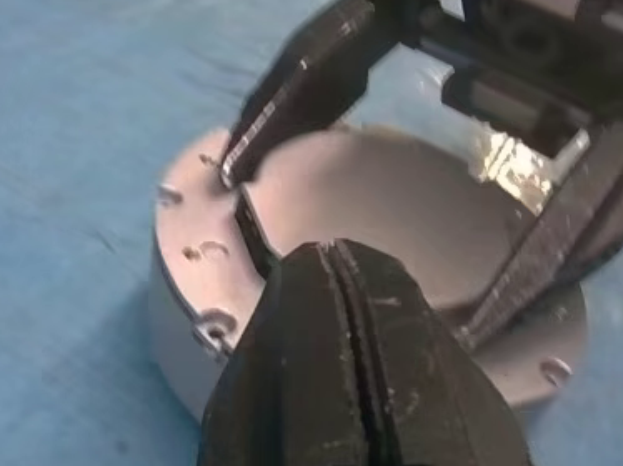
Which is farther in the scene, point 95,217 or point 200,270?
point 95,217

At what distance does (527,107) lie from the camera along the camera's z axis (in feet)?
0.531

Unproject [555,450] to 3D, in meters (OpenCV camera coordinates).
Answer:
(0.055, 0.049, 0.155)

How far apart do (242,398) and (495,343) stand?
0.221 ft

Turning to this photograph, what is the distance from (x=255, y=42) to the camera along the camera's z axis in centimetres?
29.4

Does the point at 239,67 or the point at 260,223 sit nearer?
the point at 260,223

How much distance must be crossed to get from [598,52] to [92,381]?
13.3 centimetres

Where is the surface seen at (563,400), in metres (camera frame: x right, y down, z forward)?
(0.061, 0.041, 0.167)

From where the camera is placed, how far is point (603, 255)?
0.392ft

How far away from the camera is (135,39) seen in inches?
10.69

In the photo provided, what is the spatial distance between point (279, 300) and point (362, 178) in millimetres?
69

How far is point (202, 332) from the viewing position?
0.116m

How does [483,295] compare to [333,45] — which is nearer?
[483,295]

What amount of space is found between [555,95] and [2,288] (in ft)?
0.459

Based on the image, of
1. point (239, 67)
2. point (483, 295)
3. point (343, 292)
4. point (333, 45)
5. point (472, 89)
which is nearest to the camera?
point (343, 292)

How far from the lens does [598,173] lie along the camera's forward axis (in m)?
0.121

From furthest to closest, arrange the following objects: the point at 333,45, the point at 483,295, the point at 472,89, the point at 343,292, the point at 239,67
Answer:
the point at 239,67, the point at 472,89, the point at 333,45, the point at 483,295, the point at 343,292

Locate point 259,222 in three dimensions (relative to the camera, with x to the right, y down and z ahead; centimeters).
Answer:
(-1.0, -0.2, 12.8)

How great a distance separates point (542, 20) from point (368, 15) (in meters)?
0.038

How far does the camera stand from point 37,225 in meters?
0.174

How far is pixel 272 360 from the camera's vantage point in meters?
0.070

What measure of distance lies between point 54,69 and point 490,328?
0.194 metres

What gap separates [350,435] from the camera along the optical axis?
6.2 centimetres
